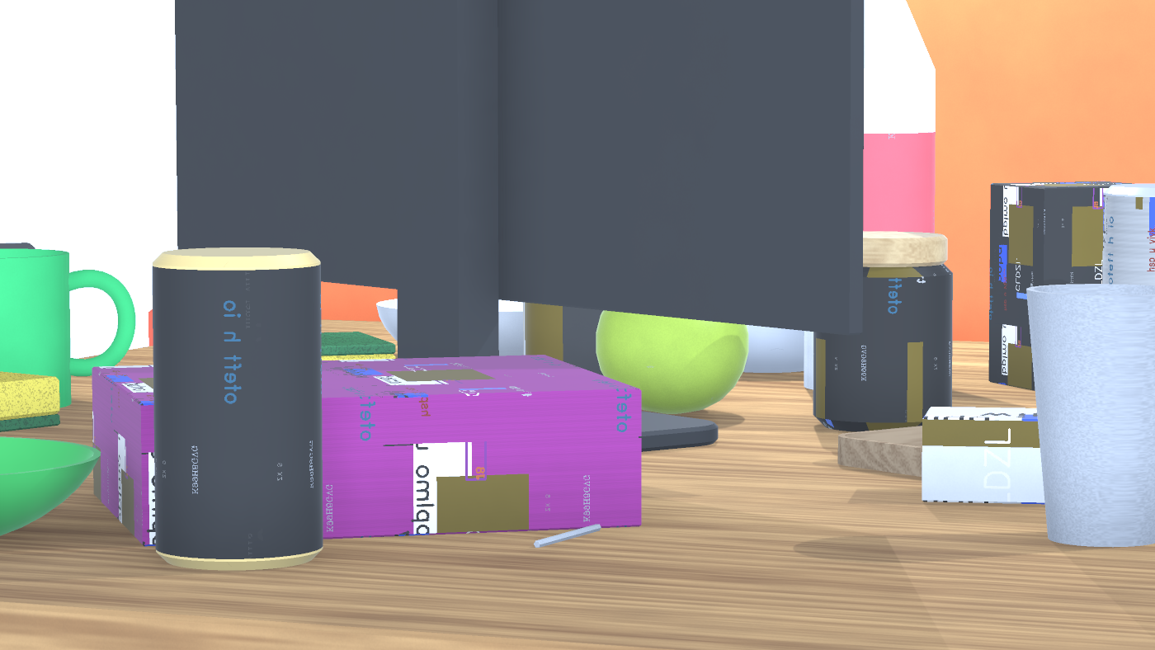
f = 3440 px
The estimated length of the can @ (238, 407) is 0.12 meters.
The mug @ (48, 316) has a depth from the camera of 1.91 meters.
The breadth of the can @ (238, 407) is about 0.07 meters.
Between the jar @ (892, 339) and the can @ (238, 407), the greater distance from the camera belongs to the jar.
Between the cup @ (1096, 411) and the jar @ (892, 339), the distance is 0.40 meters.
